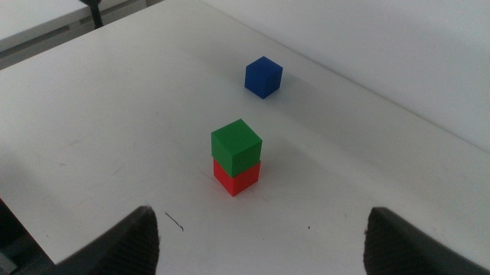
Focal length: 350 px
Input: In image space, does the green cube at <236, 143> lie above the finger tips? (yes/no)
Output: Yes.
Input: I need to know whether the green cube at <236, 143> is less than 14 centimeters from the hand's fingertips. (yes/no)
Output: No.
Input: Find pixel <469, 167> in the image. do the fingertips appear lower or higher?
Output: Lower.
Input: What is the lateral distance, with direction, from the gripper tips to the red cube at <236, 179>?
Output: Left by 1.7 centimeters.
